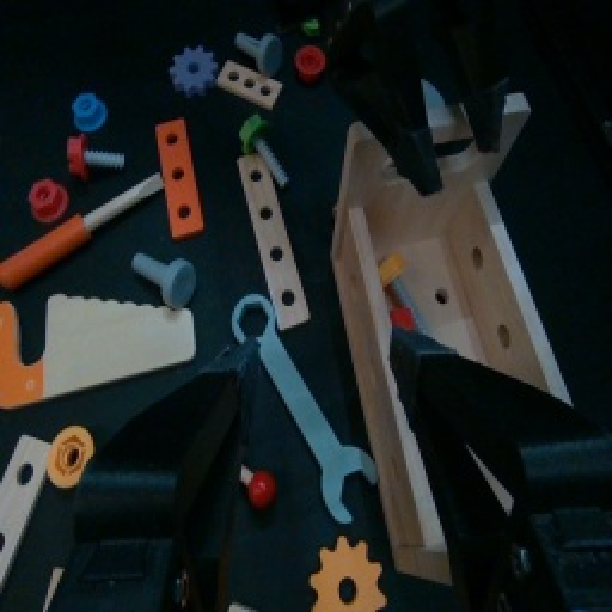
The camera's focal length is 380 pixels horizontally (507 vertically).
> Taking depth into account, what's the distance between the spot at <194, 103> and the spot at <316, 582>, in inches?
I get 14.7 inches.
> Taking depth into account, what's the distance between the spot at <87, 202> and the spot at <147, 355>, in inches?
I get 5.8 inches.
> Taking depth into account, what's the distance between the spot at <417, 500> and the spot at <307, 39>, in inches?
I get 16.2 inches.
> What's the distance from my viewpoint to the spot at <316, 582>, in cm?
The camera is 26.5 centimetres from the spot at <316, 582>.
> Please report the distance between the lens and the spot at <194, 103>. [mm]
Close to 417 millimetres.
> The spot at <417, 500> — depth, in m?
The spot at <417, 500> sits about 0.219 metres away.
